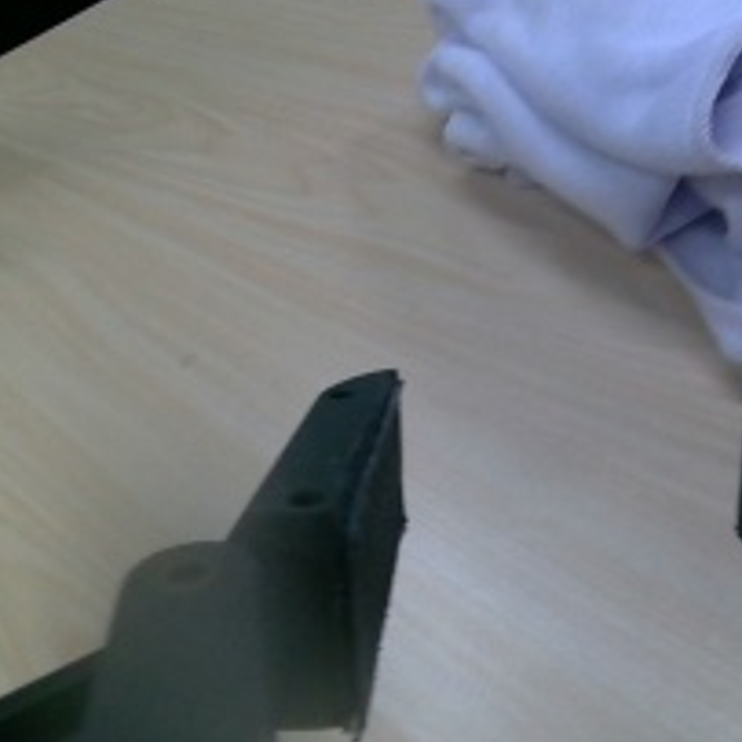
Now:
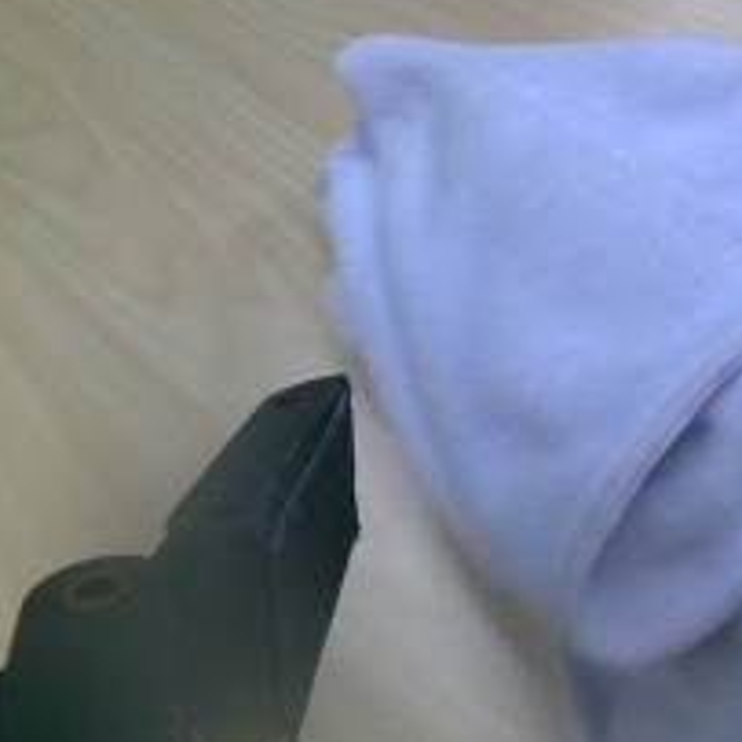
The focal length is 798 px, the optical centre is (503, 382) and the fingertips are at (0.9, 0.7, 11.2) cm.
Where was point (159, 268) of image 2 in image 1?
[291, 176]
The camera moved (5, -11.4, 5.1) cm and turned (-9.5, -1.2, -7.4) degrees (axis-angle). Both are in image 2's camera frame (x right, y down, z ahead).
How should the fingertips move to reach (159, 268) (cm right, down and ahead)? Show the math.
Same point in image 1: (291, 176)
Lens distortion: small
Without the rotation = (291, 176) rotated by (9.5, 1.2, 7.4) degrees = (335, 2)
Shift in y = 2 − 268 = -266 px
Pixels from centre = 2 − 382 = -380 px
Depth = (focal length × move down − pixels from centre × move ahead) ÷ shift = (798 × (-11.4) − (-380) × 5.1) ÷ (-266) = (-9097.2 − (-1938)) ÷ (-266) = -7159.2 ÷ (-266) = 26.9 cm
Right of the camera = (x − centre x) × depth ÷ focal length = (159 − 503) × 26.9 ÷ 798 = -11.6 cm
Down from the camera = (y − centre y) × depth ÷ focal length = (268 − 382) × 26.9 ÷ 798 = -3.8 cm
Offset = (right, down, depth) − fingertips = (-11.6, -3.8, 26.9) − (0.9, 0.7, 11.2) = (-12.5, -4.5, 15.7) cm
Would closing now pinch that exact spot? no
